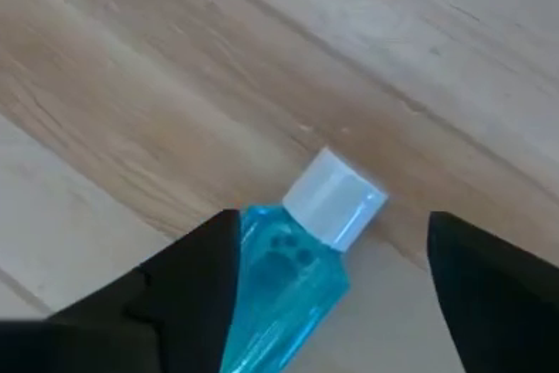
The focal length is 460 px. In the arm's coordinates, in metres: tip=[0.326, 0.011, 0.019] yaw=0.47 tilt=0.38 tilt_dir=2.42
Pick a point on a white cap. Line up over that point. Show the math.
White cap: pixel (334, 200)
Where the gripper would land: (335, 221)
Gap right in the picture ≈ 0.000 m
Gap up in the picture ≈ 0.006 m
Picture right, in the arm's axes = (cos(yaw), sin(yaw)) = (cos(0.47), sin(0.47)) = (0.892, 0.453)
Picture up, in the arm's axes = (-sin(yaw), cos(yaw)) = (-0.453, 0.892)
Move = gap right × picture right + gap up × picture up = 0.000 × (0.892, 0.453) + 0.006 × (-0.453, 0.892) = (-0.003, 0.005) m
Target = tip + move = (0.326, 0.011) + (-0.003, 0.005) = (0.323, 0.016) m
Length of the move = √((-0.003)² + 0.005²) = 0.006 m
Already lined up (within 0.02 m)? 0.006 < 0.02, so yes
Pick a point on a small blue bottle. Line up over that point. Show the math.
Small blue bottle: pixel (298, 234)
Where the gripper would land: (335, 221)
Gap right in the picture ≈ -0.010 m
Gap up in the picture ≈ -0.004 m
Picture right, in the arm's axes = (cos(yaw), sin(yaw)) = (cos(0.47), sin(0.47)) = (0.892, 0.453)
Picture up, in the arm's axes = (-sin(yaw), cos(yaw)) = (-0.453, 0.892)
Move = gap right × picture right + gap up × picture up = -0.010 × (0.892, 0.453) + (-0.004) × (-0.453, 0.892) = (-0.007, -0.008) m
Target = tip + move = (0.326, 0.011) + (-0.007, -0.008) = (0.319, 0.003) m
Length of the move = √((-0.007)² + (-0.008)²) = 0.011 m
Already lined up (within 0.02 m)? 0.011 < 0.02, so yes
